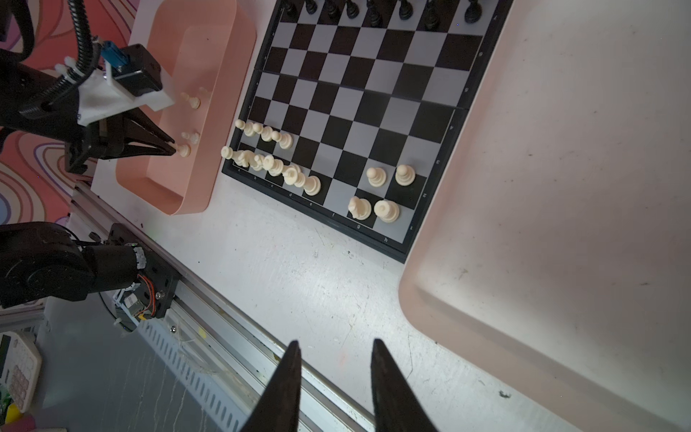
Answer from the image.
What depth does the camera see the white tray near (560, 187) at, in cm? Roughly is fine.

Somewhere near 17 centimetres.

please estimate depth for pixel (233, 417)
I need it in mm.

The depth is 287 millimetres.

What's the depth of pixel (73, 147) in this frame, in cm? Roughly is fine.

26 centimetres, roughly.

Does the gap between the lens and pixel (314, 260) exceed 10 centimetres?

yes

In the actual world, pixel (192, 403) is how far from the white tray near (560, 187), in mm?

Approximately 453 millimetres.

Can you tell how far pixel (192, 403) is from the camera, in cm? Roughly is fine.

Roughly 32 centimetres.

